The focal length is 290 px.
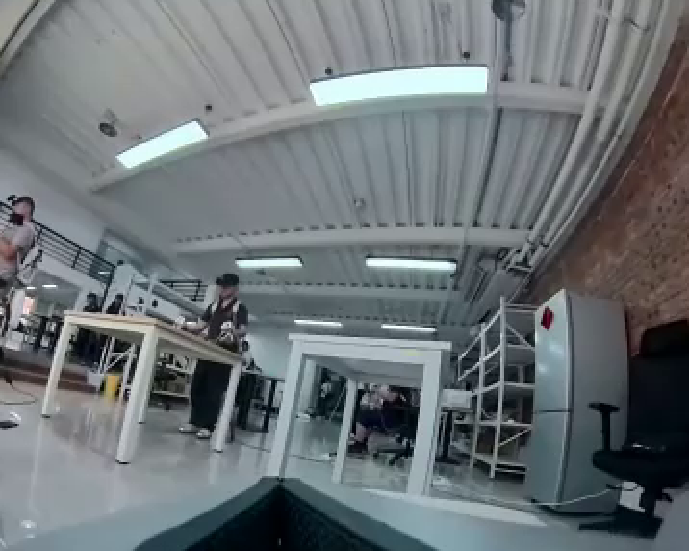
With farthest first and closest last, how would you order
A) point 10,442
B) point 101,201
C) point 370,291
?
point 370,291 → point 101,201 → point 10,442

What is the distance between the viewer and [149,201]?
3643mm

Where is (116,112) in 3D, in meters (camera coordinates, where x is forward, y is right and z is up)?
(2.300, -2.162, 1.799)

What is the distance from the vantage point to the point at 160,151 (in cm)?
238.1

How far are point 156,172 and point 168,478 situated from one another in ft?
11.49

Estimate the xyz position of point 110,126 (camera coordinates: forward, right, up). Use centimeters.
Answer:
(202.4, -196.4, 146.4)

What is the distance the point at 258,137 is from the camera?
2.75 meters

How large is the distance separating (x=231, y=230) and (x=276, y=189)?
1.31 metres

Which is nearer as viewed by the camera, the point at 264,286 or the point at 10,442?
the point at 10,442

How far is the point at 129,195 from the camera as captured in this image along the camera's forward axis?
3518mm

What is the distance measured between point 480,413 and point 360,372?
3.02m

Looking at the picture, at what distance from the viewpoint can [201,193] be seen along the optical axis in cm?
355.2

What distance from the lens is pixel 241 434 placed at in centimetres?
261.8

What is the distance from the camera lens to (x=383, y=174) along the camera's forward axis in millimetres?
3104

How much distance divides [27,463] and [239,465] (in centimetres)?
123.9

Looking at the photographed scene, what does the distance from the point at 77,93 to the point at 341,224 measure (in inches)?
133.52

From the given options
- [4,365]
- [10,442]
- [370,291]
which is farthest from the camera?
[370,291]

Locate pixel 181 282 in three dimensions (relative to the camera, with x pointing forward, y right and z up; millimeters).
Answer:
(4769, -2909, -38)

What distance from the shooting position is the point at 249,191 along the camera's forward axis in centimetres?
349.7

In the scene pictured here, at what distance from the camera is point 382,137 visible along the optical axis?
2684 millimetres

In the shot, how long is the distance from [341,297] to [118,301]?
3825 millimetres

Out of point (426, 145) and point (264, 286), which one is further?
point (264, 286)

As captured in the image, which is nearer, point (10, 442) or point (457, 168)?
point (10, 442)
